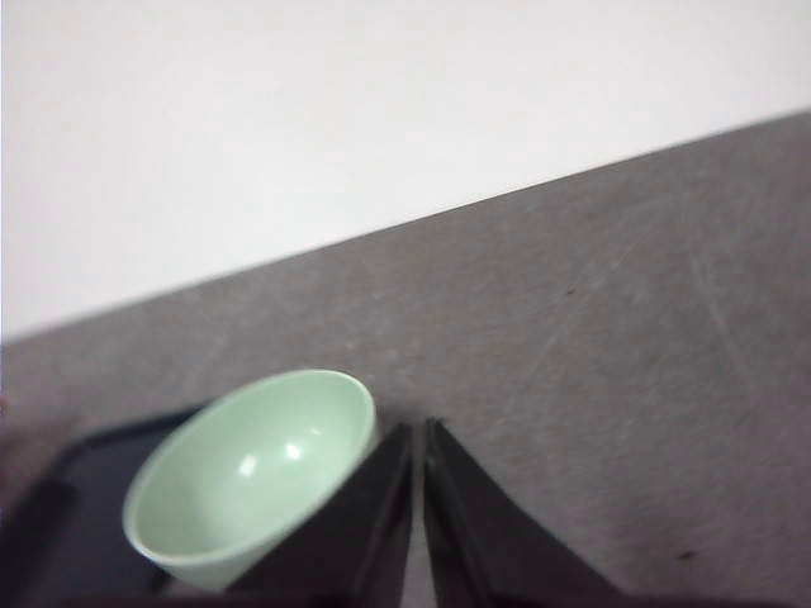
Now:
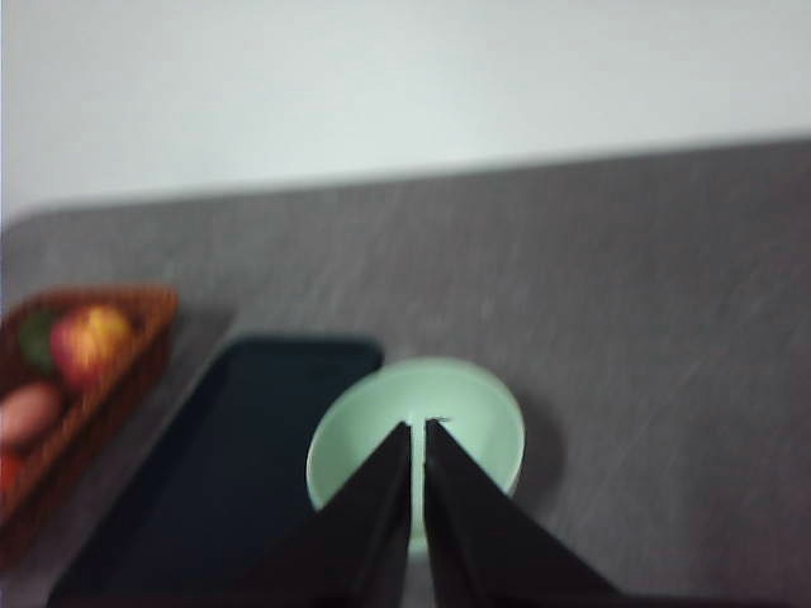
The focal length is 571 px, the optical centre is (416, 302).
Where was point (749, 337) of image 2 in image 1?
[597, 305]
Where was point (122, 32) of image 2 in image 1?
out of view
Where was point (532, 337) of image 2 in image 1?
[398, 356]
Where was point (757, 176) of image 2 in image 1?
[582, 195]
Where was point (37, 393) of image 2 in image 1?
out of view
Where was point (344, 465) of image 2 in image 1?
[185, 512]
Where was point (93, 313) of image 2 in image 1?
out of view
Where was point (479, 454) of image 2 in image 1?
[345, 467]
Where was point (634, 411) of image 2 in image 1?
[501, 389]
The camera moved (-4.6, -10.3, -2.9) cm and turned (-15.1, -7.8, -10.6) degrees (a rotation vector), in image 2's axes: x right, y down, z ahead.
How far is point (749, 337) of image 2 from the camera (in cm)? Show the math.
Match in image 1: (597, 305)
Lens distortion: small
With the camera's turn undone = (597, 305) rotated by (15.1, 7.8, 10.6) degrees = (704, 192)
Parallax in y = 192 - 337 = -145 px
Pixels from centre = 192 - 302 = -110 px
Depth = (focal length · move down - pixels from centre · move ahead) / parallax = (571 · (-10.3) - (-110) · (-2.9)) / (-145) = (-5881.3 - 319) / (-145) = -6200.3 / (-145) = 42.8 cm
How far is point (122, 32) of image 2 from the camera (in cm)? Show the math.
Match in image 1: out of view, so can't triangulate
Depth ≈ 72.4 cm
